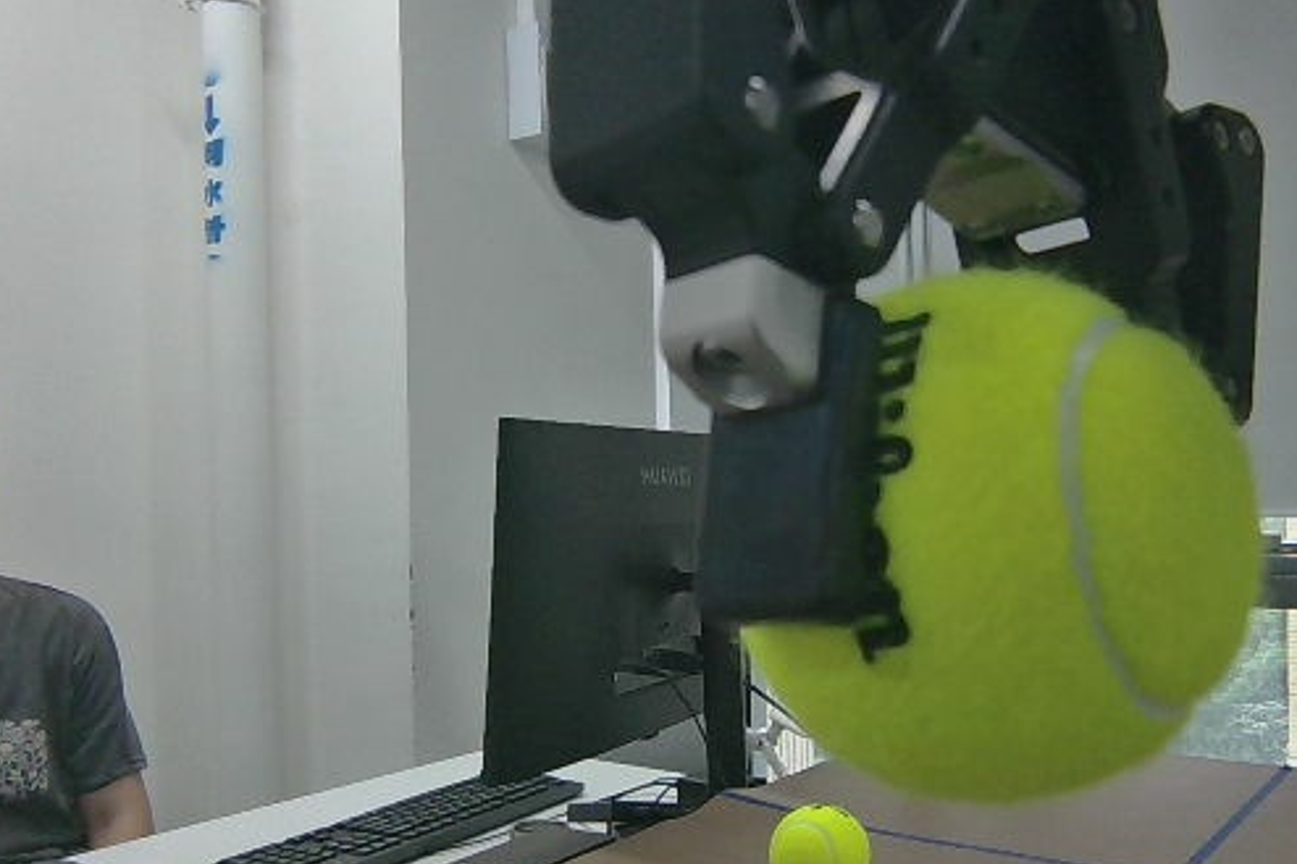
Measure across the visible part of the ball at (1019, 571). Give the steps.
Real size: about 6.9 cm
Endpoints: (929, 794), (1122, 317)
Size in pixels = sqrt((1122 - 929)^2 + (794 - 317)^2) = 515 px
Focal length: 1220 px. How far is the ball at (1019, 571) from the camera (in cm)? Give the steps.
Depth = focal length * real size / size in pixels = 1220 * 6.9 / 515 = 16.3 cm
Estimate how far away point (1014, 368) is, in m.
0.157
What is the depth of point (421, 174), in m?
2.416
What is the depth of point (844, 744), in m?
0.162
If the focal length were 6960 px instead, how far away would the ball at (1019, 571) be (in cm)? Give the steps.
Depth = focal length * real size / size in pixels = 6960 * 6.9 / 515 = 93.3 cm
